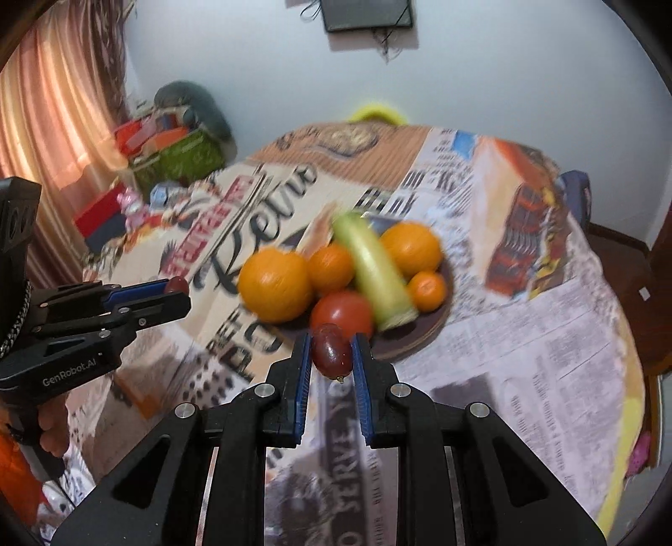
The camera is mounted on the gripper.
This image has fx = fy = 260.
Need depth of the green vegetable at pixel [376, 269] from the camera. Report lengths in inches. 8.0 in from the camera.
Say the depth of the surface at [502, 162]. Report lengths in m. It's about 0.352 m away.
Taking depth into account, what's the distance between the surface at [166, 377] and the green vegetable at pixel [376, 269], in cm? Roughly 22.4 cm in a straight line.
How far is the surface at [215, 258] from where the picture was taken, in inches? Around 12.4 in.
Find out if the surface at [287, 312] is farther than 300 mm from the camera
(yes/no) No.
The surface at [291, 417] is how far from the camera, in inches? Depth: 2.7 in.
